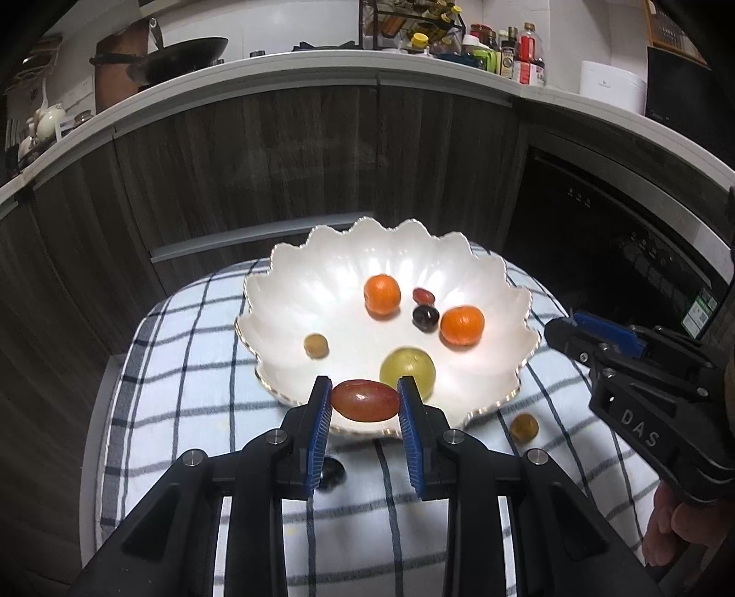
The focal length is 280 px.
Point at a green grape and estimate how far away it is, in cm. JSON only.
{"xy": [404, 361], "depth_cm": 21.9}
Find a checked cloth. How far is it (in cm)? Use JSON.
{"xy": [187, 388], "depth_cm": 23.9}
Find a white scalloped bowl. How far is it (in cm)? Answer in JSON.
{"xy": [310, 291], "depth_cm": 32.6}
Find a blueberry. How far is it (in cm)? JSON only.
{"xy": [425, 313], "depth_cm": 29.0}
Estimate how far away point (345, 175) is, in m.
0.573
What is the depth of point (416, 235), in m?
0.352
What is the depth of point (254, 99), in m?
0.404
